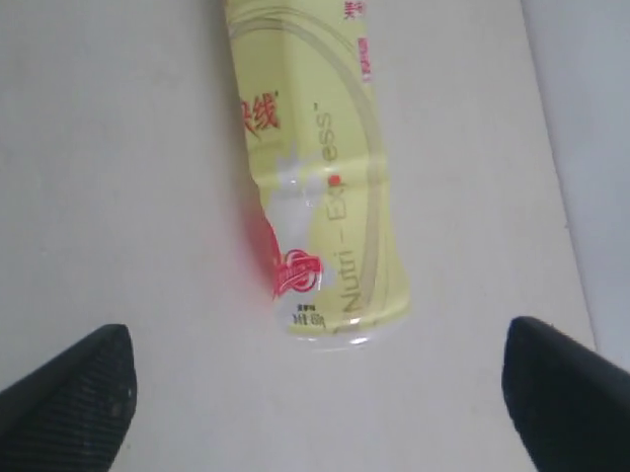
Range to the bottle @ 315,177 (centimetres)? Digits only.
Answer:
20.5
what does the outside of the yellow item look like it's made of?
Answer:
it looks like shiny, smooth plastic.
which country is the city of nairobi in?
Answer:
kenya
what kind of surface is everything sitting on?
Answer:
a plain, pale grey surface
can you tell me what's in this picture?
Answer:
a yellow nutri-express drink item with red chinese writing lies on a pale surface, with two dark gripper fingers at the bottom corners.
